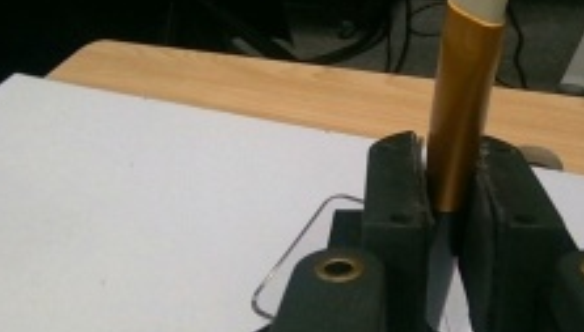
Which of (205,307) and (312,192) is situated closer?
(205,307)

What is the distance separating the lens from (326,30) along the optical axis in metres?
1.714

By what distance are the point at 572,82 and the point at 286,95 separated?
1078mm

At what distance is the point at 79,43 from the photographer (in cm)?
144.7

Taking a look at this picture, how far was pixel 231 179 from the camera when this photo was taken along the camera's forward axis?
431 millimetres

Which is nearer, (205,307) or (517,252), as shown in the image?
(517,252)

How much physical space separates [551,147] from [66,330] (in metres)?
0.338

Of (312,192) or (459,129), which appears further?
(312,192)

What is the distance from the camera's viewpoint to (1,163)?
0.541 meters

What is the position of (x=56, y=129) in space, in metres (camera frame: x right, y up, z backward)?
(-0.207, 0.033, -0.556)

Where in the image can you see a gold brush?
(464, 77)

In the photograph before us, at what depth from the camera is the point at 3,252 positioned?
453mm

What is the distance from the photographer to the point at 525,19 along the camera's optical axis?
5.340 feet

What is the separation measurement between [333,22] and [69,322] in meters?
1.440

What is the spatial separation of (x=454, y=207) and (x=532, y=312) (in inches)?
0.96

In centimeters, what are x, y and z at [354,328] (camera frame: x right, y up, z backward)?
(0.7, -1.8, -6.2)

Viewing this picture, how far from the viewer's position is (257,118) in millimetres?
475

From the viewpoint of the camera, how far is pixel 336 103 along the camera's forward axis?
0.490 meters
